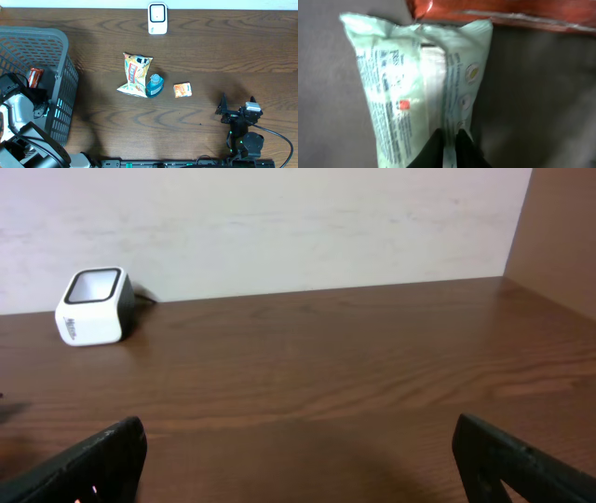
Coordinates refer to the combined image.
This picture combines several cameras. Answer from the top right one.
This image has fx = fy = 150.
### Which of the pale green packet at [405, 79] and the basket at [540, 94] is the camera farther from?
The basket is further.

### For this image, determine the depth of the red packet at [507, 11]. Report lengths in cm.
Estimated at 9 cm.

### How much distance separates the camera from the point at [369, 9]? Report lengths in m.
About 0.09 m from the camera.

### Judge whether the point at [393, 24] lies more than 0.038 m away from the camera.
yes

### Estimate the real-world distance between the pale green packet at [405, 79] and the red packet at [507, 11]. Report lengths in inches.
I'd say 3 in.

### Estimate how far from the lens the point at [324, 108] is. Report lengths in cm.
I'd estimate 10 cm.

